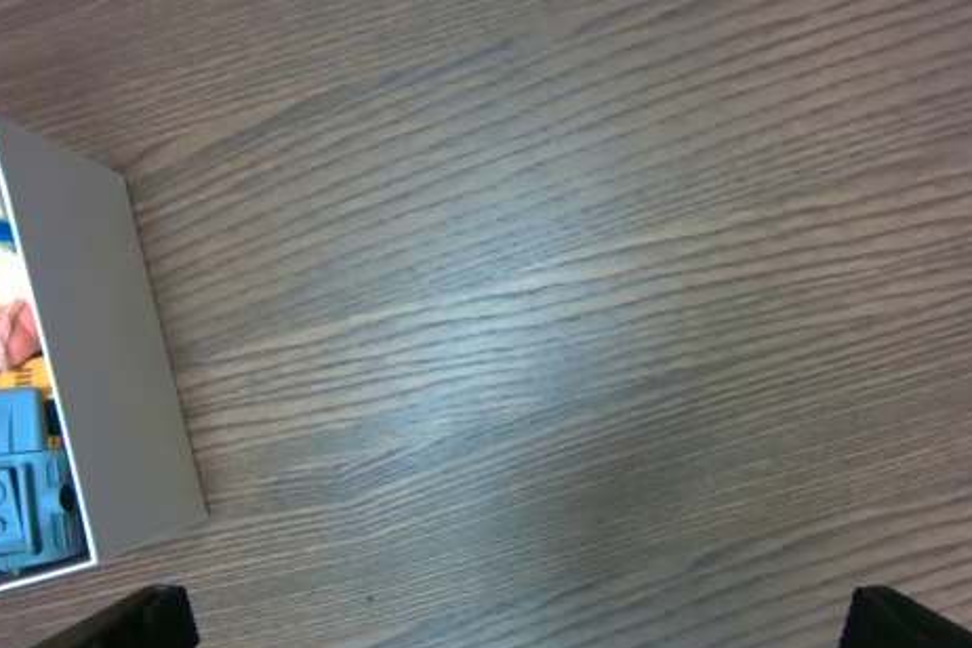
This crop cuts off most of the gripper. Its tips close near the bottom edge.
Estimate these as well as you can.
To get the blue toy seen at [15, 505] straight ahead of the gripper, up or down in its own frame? Down.
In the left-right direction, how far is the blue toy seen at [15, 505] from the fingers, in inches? Left: 8 in.
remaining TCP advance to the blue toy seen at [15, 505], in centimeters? 17 cm.
